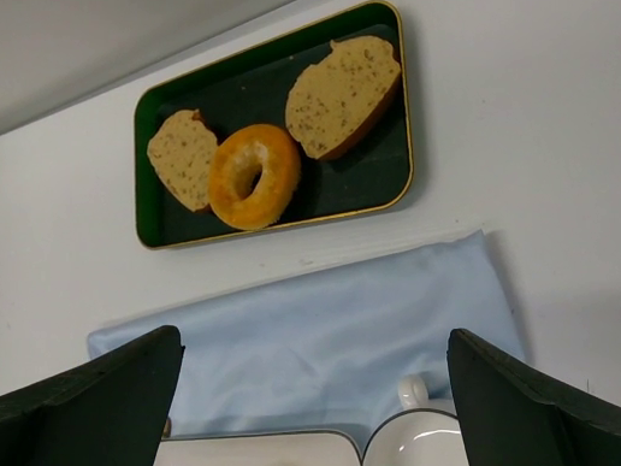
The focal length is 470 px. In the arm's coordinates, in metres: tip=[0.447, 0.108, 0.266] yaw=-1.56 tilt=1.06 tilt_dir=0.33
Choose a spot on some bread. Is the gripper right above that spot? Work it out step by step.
Bread: at (339, 96)
Where the gripper would land: (477, 333)
Gap right in the image ≈ -0.100 m
Gap up in the image ≈ 0.197 m
Image right, in the arm's axes = (cos(yaw), sin(yaw)) = (cos(-1.56), sin(-1.56)) = (0.011, -1.000)
Image up, in the arm's axes = (-sin(yaw), cos(yaw)) = (1.000, 0.011)
Move = gap right × image right + gap up × image up = -0.100 × (0.011, -1.000) + 0.197 × (1.000, 0.011) = (0.196, 0.102) m
New position = tip + move = (0.447, 0.108) + (0.196, 0.102) = (0.643, 0.210) m
Length of the move = √(0.196² + 0.102²) = 0.221 m
Lined up (within 0.02 m)? 0.221 ≥ 0.02, so no
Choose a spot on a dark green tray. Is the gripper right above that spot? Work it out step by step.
Dark green tray: at (241, 90)
Where the gripper would land: (477, 333)
Gap right in the image ≈ -0.223 m
Gap up in the image ≈ 0.242 m
Image right, in the arm's axes = (cos(yaw), sin(yaw)) = (cos(-1.56), sin(-1.56)) = (0.011, -1.000)
Image up, in the arm's axes = (-sin(yaw), cos(yaw)) = (1.000, 0.011)
Move = gap right × image right + gap up × image up = -0.223 × (0.011, -1.000) + 0.242 × (1.000, 0.011) = (0.240, 0.226) m
New position = tip + move = (0.447, 0.108) + (0.240, 0.226) = (0.687, 0.334) m
Length of the move = √(0.240² + 0.226²) = 0.330 m
Lined up (within 0.02 m)? 0.330 ≥ 0.02, so no
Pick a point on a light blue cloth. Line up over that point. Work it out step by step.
Light blue cloth: at (313, 349)
Where the gripper would land: (477, 333)
Gap right in the image ≈ -0.140 m
Gap up in the image ≈ -0.015 m
Image right, in the arm's axes = (cos(yaw), sin(yaw)) = (cos(-1.56), sin(-1.56)) = (0.011, -1.000)
Image up, in the arm's axes = (-sin(yaw), cos(yaw)) = (1.000, 0.011)
Move = gap right × image right + gap up × image up = -0.140 × (0.011, -1.000) + (-0.015) × (1.000, 0.011) = (-0.017, 0.140) m
New position = tip + move = (0.447, 0.108) + (-0.017, 0.140) = (0.430, 0.248) m
Length of the move = √((-0.017)² + 0.140²) = 0.141 m
Lined up already (within 0.02 m)? 0.141 ≥ 0.02, so no
